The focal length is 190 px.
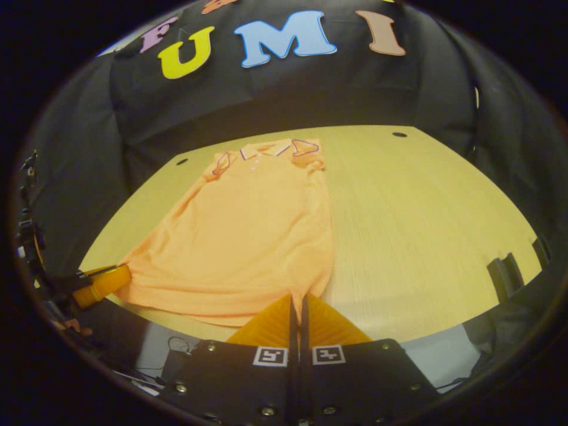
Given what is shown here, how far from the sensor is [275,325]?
94 millimetres

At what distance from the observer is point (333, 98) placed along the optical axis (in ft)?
1.87

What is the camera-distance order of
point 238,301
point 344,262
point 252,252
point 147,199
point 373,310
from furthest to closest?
point 147,199
point 252,252
point 344,262
point 238,301
point 373,310

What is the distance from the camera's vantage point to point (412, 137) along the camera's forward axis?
491 mm

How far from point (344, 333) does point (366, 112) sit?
2.577ft

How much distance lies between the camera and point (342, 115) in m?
0.62

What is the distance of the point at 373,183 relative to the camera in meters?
0.32

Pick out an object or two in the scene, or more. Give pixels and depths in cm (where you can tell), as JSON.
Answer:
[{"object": "dark bracket", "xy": [501, 273]}, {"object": "shirt", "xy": [249, 236], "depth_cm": 26.9}]

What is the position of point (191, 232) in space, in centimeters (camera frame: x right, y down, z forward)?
(-15.9, 3.7, 29.9)

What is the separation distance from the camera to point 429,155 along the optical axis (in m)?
0.37

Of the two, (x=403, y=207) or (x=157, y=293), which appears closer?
(x=157, y=293)

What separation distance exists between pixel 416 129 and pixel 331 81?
401 millimetres

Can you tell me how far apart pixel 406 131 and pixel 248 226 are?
698mm

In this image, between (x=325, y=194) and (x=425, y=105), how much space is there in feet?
2.23

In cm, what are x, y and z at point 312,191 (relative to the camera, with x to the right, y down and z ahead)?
(5.0, -4.2, 32.6)

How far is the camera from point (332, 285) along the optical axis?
7.38 inches

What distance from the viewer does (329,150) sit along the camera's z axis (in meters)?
0.47
